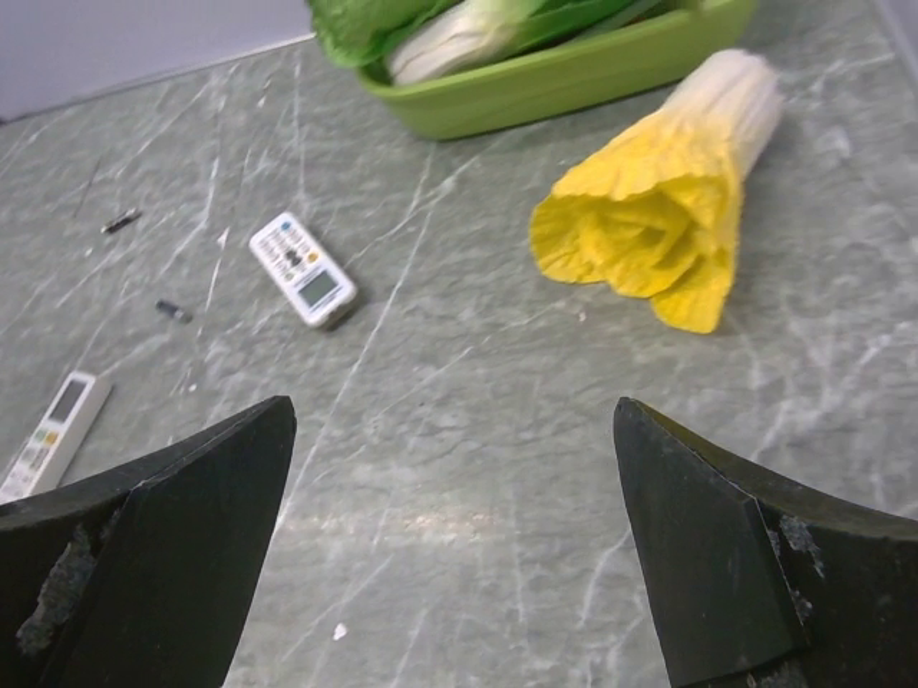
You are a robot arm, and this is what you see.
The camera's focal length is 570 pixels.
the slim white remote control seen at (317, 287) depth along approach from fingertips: 24.7 centimetres
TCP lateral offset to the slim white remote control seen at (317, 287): left by 12.1 centimetres
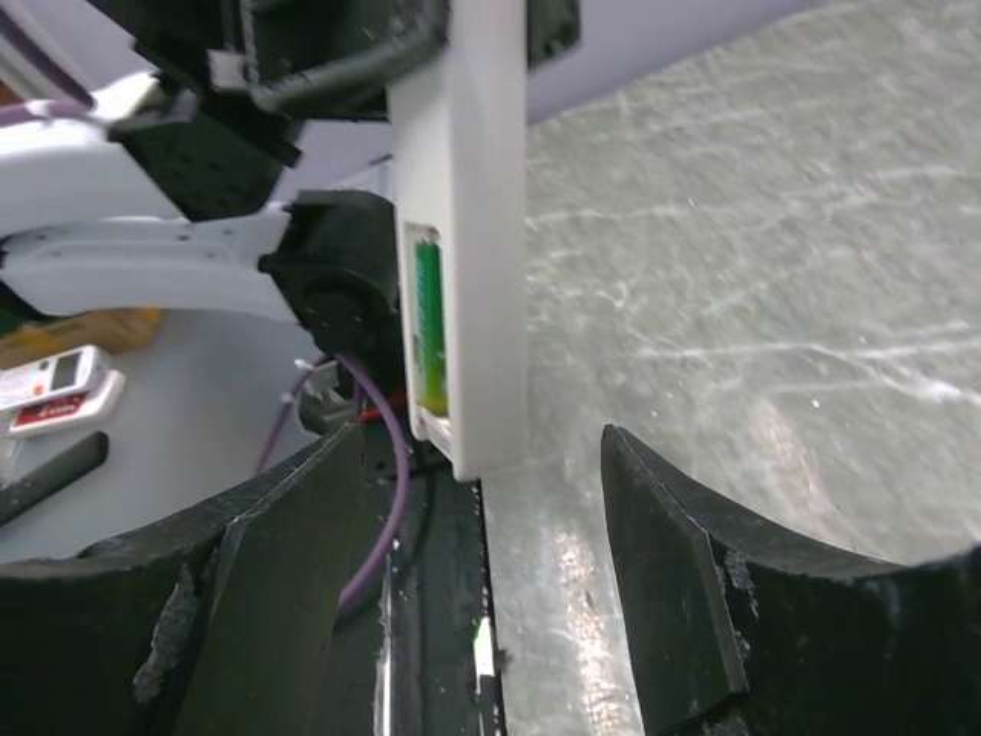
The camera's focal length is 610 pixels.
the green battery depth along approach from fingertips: 2.1 centimetres
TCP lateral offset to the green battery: left by 1.3 centimetres
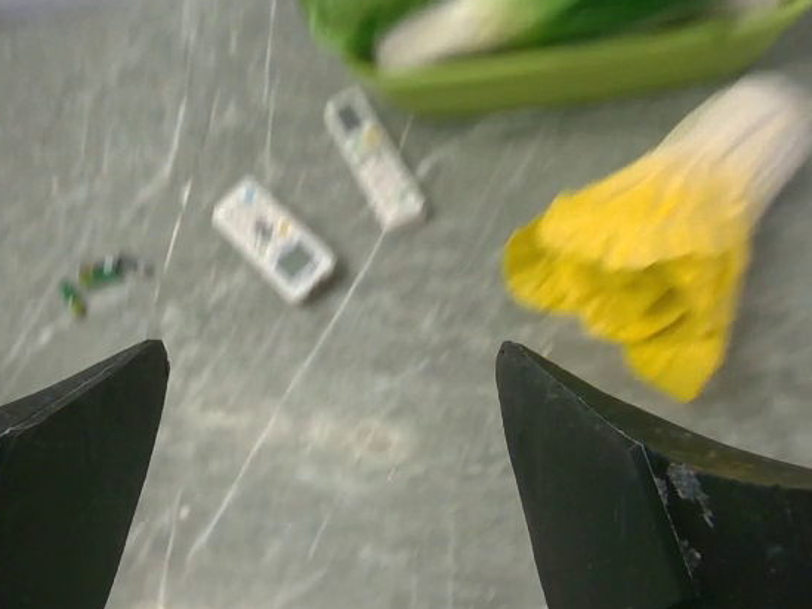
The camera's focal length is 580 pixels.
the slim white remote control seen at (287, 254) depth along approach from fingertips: 23.8 centimetres
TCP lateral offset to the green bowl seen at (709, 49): right by 24.7 centimetres
